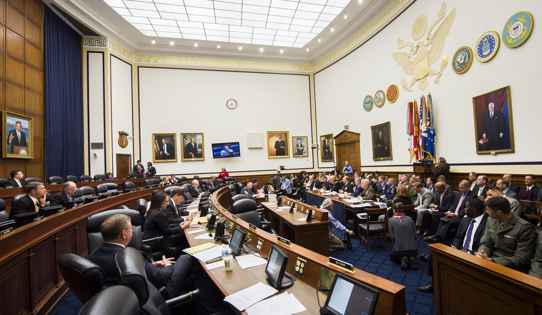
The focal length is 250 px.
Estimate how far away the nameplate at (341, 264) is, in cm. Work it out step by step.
Endpoints: (328, 258), (353, 269)
True span ≈ 18.4 cm
Span in pixels = √((353 - 328)² + (269 - 258)²) = 27 px
Depth = focal length · true span / span in pixels = 250 · 18.4 / 27 = 170.4 cm
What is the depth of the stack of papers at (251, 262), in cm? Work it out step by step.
Endpoints: (238, 263), (265, 259)
True span ≈ 25.8 cm
Span in pixels = √((265 - 238)² + (263 - 259)²) = 27 px
Depth = focal length · true span / span in pixels = 250 · 25.8 / 27 = 238.9 cm
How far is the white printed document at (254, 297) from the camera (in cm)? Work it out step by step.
Endpoints: (224, 299), (278, 290)
True span ≈ 38.2 cm
Span in pixels = √((278 - 224)² + (299 - 290)²) = 55 px
Depth = focal length · true span / span in pixels = 250 · 38.2 / 55 = 173.6 cm
